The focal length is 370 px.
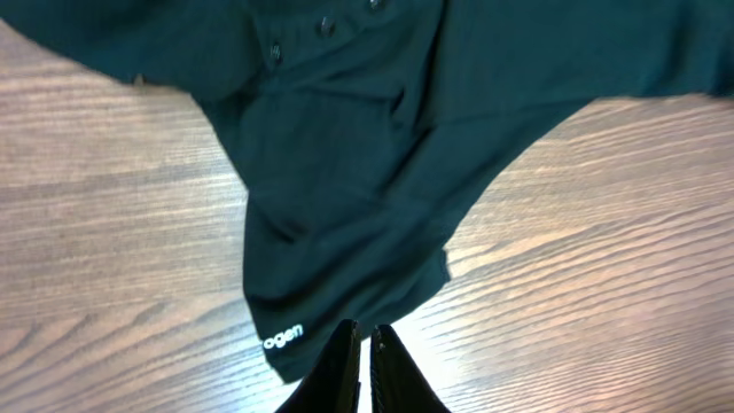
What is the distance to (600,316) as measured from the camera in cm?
31.3

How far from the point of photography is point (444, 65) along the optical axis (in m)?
0.23

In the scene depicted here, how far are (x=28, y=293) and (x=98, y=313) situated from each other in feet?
0.14

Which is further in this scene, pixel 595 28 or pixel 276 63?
pixel 595 28

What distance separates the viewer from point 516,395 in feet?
1.02

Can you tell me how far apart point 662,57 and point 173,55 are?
0.34m

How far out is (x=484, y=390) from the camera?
305 mm

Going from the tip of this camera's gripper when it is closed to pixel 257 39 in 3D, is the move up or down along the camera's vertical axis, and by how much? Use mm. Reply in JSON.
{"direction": "up", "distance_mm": 124}

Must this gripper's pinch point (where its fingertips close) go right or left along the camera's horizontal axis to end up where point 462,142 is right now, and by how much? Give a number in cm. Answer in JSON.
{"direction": "right", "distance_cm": 6.5}

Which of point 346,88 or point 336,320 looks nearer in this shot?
point 346,88

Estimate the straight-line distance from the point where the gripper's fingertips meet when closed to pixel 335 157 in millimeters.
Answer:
170

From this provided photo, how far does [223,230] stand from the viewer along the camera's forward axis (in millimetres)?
257

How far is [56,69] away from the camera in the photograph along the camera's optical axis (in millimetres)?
229

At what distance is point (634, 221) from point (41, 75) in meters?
0.44

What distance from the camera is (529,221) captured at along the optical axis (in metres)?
0.29

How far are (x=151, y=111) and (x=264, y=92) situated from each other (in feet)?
0.25

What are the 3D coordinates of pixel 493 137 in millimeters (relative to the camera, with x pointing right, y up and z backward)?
(89, 50, -264)

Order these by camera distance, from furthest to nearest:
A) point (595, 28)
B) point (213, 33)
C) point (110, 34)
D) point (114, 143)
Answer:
point (595, 28) > point (114, 143) > point (110, 34) > point (213, 33)

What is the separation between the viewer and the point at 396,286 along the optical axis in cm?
25.8

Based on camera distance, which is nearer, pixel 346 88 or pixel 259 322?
pixel 346 88

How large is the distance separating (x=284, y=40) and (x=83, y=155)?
0.15m

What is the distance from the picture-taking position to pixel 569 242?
29.9 centimetres

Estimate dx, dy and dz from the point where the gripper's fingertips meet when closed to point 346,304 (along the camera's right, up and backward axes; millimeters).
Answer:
(-14, -36, -171)

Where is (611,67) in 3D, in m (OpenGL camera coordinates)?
(0.183, 0.106, -0.278)

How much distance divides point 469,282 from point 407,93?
0.15m

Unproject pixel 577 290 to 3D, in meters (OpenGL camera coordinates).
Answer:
(0.173, -0.069, -0.306)

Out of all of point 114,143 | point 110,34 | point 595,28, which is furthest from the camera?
point 595,28
